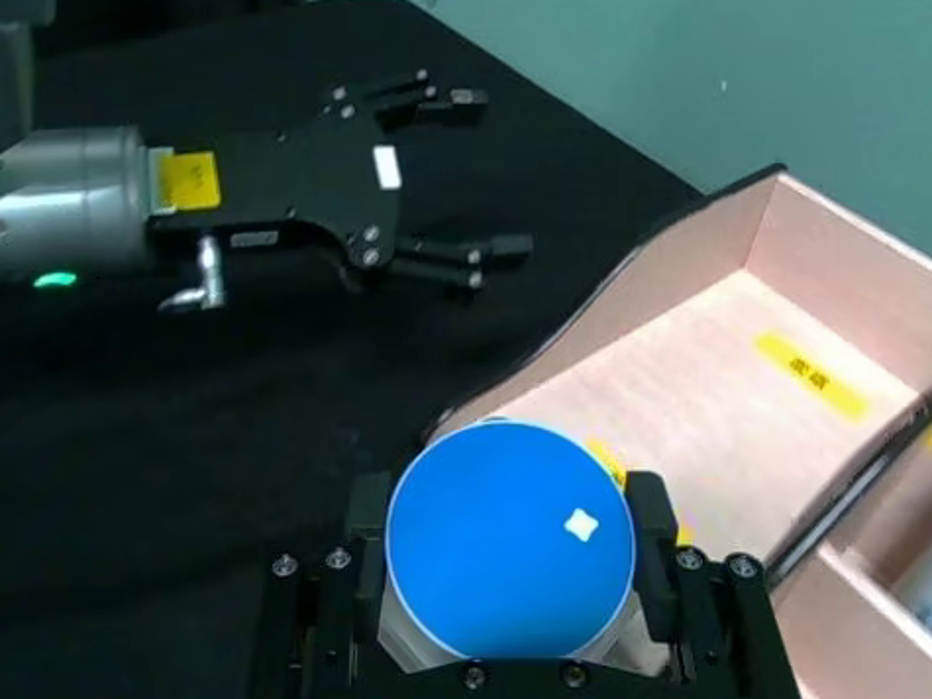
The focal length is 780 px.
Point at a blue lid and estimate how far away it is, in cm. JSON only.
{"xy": [509, 527], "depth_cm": 14.9}
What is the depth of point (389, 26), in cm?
73.0
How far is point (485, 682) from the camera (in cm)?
10.3
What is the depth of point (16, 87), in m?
0.217
